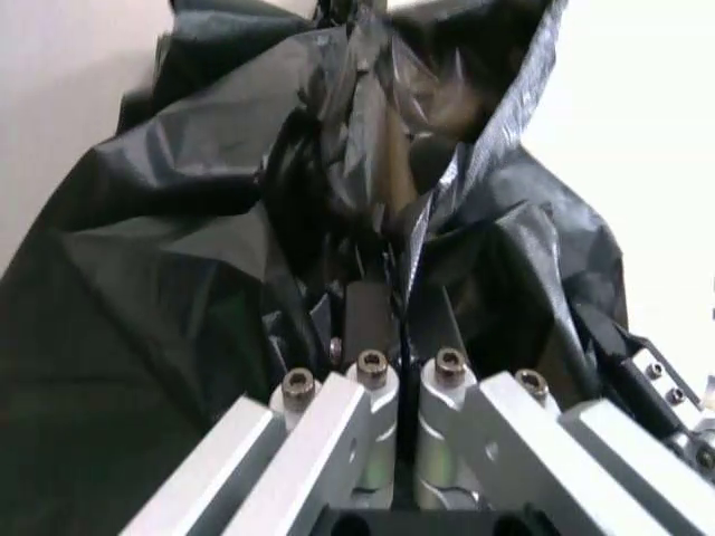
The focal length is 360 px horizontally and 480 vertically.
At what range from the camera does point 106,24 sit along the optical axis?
0.270 metres

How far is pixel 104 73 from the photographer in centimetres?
26.8

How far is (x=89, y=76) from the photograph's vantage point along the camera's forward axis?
26.6 cm
